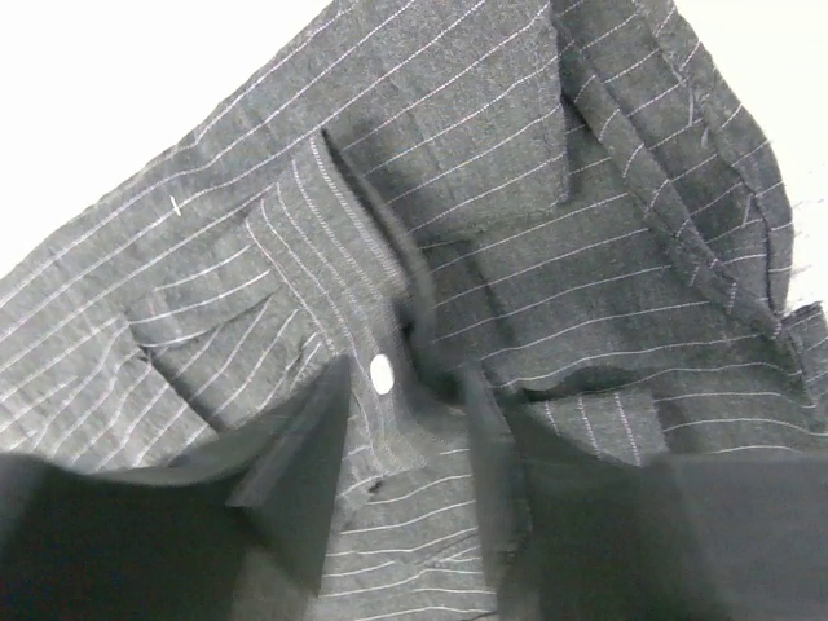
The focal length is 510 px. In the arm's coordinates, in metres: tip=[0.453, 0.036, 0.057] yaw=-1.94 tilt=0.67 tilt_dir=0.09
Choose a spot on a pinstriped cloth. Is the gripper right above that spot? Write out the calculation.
Pinstriped cloth: pixel (585, 188)
Where the gripper would land: (448, 328)
Error right in the picture ≈ 0.044 m
Error up in the picture ≈ 0.051 m
Picture right, in the arm's axes = (cos(yaw), sin(yaw)) = (cos(-1.94), sin(-1.94)) = (-0.361, -0.933)
Picture up, in the arm's axes = (-sin(yaw), cos(yaw)) = (0.933, -0.361)
Move = error right × picture right + error up × picture up = 0.044 × (-0.361, -0.933) + 0.051 × (0.933, -0.361) = (0.032, -0.059) m
Target = tip + move = (0.453, 0.036) + (0.032, -0.059) = (0.485, -0.023) m
Distance to move = √(0.032² + (-0.059)²) = 0.067 m
Lined up (within 0.02 m)? 0.067 ≥ 0.02, so no
